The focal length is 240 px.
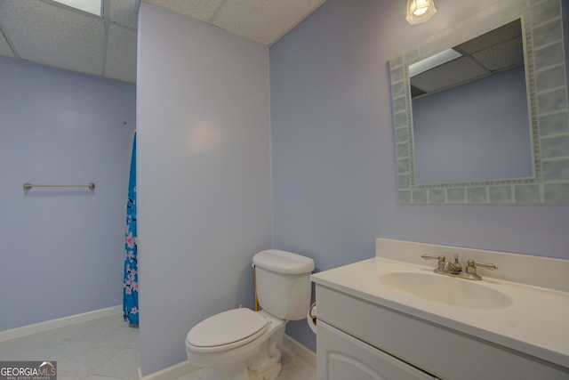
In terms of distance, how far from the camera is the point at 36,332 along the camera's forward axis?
202cm

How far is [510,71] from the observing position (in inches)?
33.7

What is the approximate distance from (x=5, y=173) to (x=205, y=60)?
195 cm

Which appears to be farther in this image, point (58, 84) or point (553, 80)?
point (58, 84)

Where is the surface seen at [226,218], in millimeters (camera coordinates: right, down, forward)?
(-437, 214, 1769)

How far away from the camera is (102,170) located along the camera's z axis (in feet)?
7.66

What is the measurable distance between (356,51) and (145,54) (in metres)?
1.30

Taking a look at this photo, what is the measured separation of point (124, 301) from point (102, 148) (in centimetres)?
149

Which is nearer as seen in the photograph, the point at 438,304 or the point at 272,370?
the point at 438,304

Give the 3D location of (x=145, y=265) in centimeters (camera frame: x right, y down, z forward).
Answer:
(-85, 46, 145)

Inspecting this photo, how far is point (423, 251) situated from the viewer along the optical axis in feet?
3.44

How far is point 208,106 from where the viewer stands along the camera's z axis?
5.65ft

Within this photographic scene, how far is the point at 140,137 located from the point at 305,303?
146cm

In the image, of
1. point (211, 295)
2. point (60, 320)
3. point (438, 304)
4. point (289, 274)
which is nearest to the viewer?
point (438, 304)

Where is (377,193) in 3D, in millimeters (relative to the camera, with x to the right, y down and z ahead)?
(493, 19, 1250)

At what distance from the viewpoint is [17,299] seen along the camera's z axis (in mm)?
1977

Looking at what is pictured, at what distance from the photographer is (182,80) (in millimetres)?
1623

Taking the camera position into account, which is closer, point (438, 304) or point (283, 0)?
point (438, 304)

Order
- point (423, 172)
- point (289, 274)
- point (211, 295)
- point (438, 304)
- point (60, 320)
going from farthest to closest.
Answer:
point (60, 320), point (211, 295), point (289, 274), point (423, 172), point (438, 304)

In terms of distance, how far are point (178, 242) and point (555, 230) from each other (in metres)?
1.80

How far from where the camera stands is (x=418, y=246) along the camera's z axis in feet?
3.51

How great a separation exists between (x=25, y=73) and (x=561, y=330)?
11.5 ft

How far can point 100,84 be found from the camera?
7.68 feet
